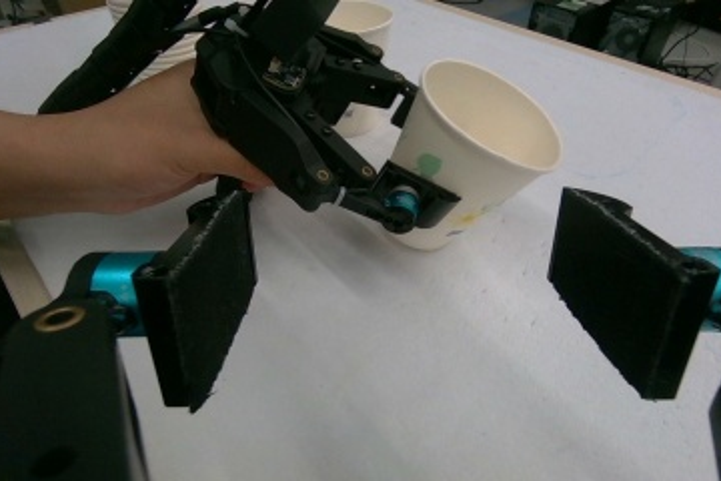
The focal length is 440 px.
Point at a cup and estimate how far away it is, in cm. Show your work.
Location: (505, 131)
Edge pixels: (442, 245), (504, 80)
Apparent size = √((504 − 442)² + (245 − 80)²) = 176 px
Actual size ≈ 9.3 cm
Distance from the camera = focal length × actual size / apparent size = 440 × 9.3 / 176 = 23.3 cm
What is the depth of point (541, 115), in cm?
22.0
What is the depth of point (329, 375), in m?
0.196
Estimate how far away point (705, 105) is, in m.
0.377
